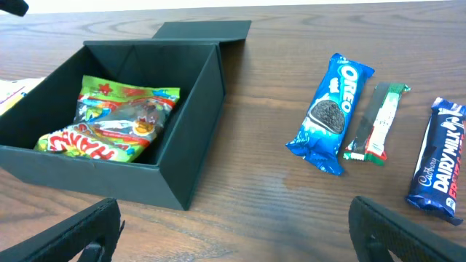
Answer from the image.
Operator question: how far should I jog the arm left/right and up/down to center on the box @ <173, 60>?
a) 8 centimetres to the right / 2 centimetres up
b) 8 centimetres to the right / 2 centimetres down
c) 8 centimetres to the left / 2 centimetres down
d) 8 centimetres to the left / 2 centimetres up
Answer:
d)
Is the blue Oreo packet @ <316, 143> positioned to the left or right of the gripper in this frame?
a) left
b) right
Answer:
b)
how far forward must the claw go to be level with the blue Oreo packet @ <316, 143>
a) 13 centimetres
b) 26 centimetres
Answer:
a)
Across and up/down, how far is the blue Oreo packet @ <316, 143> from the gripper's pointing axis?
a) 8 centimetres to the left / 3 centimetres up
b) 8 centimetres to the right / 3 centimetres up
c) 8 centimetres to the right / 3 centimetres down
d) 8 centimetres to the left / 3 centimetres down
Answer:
c)
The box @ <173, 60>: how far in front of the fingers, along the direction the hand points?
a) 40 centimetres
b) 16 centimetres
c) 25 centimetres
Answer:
c)
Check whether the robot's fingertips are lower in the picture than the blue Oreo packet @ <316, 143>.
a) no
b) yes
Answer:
b)
